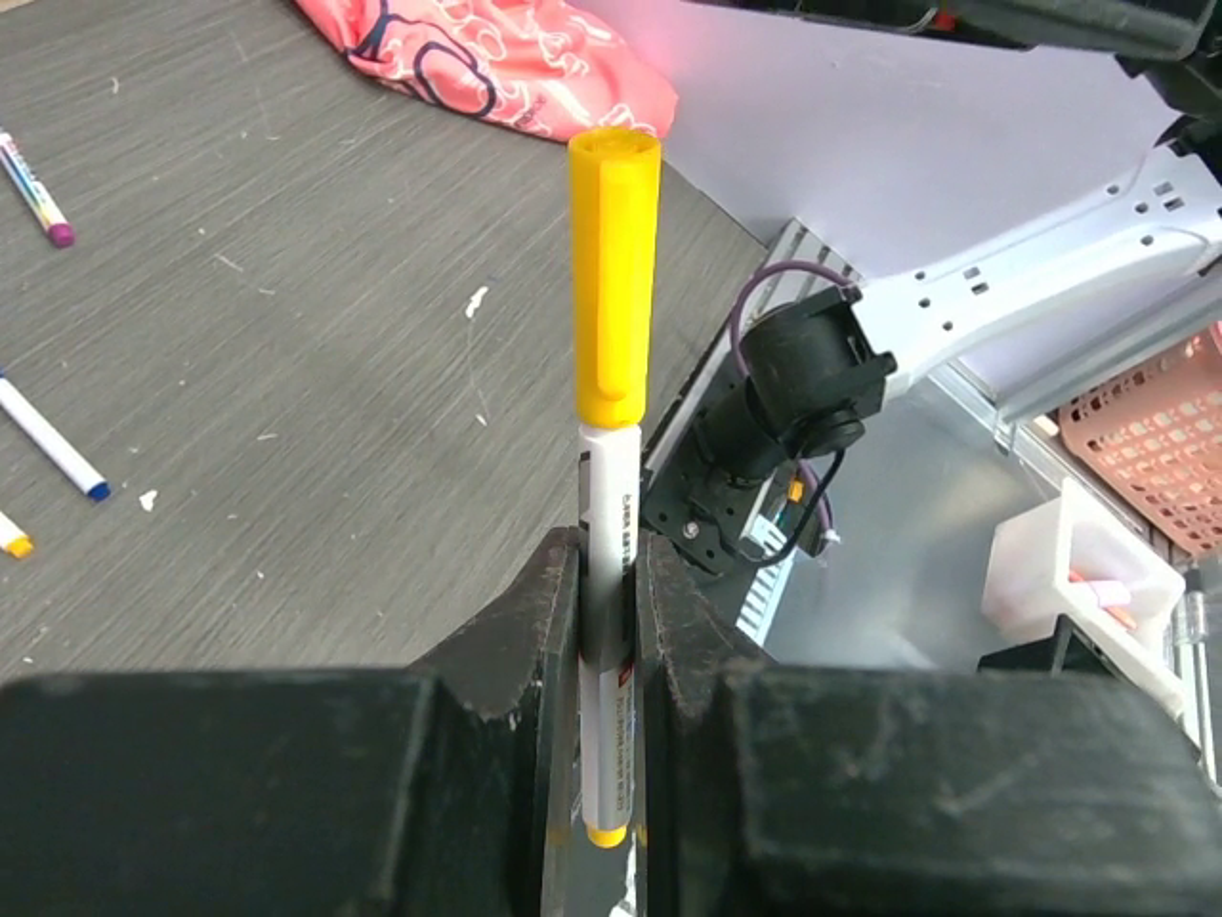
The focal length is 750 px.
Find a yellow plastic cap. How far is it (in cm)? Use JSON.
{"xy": [613, 161], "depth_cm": 9.5}
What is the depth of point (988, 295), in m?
0.412
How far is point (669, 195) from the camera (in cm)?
66.6
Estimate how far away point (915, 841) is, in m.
0.030
